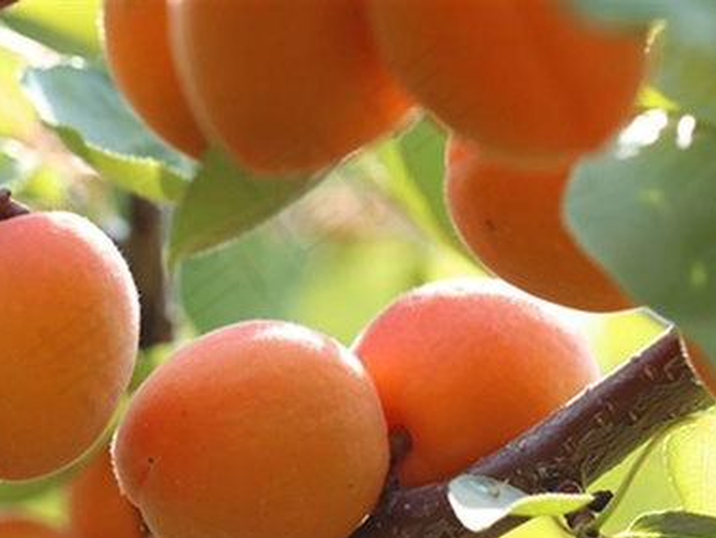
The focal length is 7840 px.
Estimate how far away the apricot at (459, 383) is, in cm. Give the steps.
Opposite edges: (392, 459), (593, 357)
True span: about 3.9 cm
Span in pixels = sqrt((593 - 392)^2 + (459 - 357)^2) = 225 px
Depth = focal length * true span / span in pixels = 7840 * 3.9 / 225 = 135.9 cm
